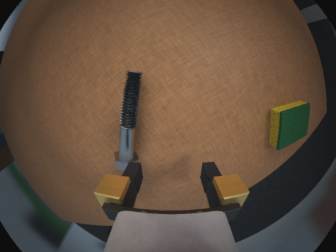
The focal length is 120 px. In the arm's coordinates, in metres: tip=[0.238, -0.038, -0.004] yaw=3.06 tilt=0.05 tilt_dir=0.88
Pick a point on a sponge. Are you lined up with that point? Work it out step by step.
Sponge: at (289, 124)
Where the gripper would land: (172, 150)
Offset right in the image ≈ 0.171 m
Offset up in the image ≈ 0.045 m
Image right, in the arm's axes = (cos(yaw), sin(yaw)) = (cos(3.06), sin(3.06)) = (-0.997, 0.082)
Image up, in the arm's axes = (-sin(yaw), cos(yaw)) = (-0.082, -0.997)
Move = offset right × image right + offset up × image up = 0.171 × (-0.997, 0.082) + 0.045 × (-0.082, -0.997) = (-0.174, -0.031) m
New position = tip + move = (0.238, -0.038) + (-0.174, -0.031) = (0.064, -0.069) m
Length of the move = √((-0.174)² + (-0.031)²) = 0.177 m
Lined up (within 0.02 m)? 0.177 ≥ 0.02, so no
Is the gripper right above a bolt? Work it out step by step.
Bolt: at (128, 121)
Where the gripper would land: (172, 150)
Offset right in the image ≈ -0.046 m
Offset up in the image ≈ 0.046 m
Image right, in the arm's axes = (cos(yaw), sin(yaw)) = (cos(3.06), sin(3.06)) = (-0.997, 0.082)
Image up, in the arm's axes = (-sin(yaw), cos(yaw)) = (-0.082, -0.997)
Move = offset right × image right + offset up × image up = -0.046 × (-0.997, 0.082) + 0.046 × (-0.082, -0.997) = (0.042, -0.050) m
New position = tip + move = (0.238, -0.038) + (0.042, -0.050) = (0.280, -0.088) m
Length of the move = √(0.042² + (-0.050)²) = 0.065 m
Lined up (within 0.02 m)? 0.065 ≥ 0.02, so no
